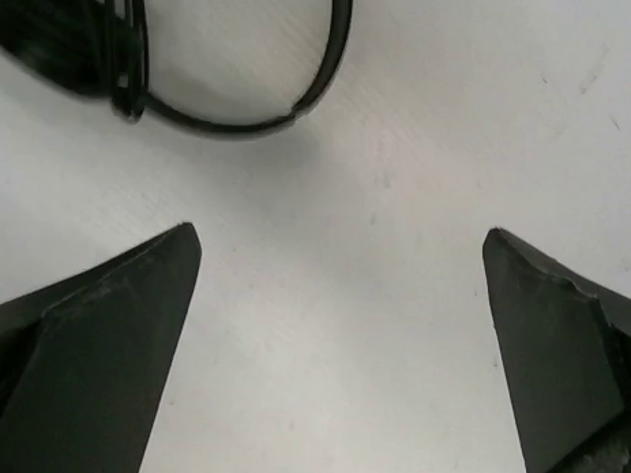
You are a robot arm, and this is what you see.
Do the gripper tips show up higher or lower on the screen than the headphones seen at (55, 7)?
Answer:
The gripper tips are lower in the frame.
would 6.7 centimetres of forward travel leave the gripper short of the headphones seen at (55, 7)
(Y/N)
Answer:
Y.
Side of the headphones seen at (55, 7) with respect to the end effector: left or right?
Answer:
Horizontally, the headphones seen at (55, 7) is offset from the gripper to the left.
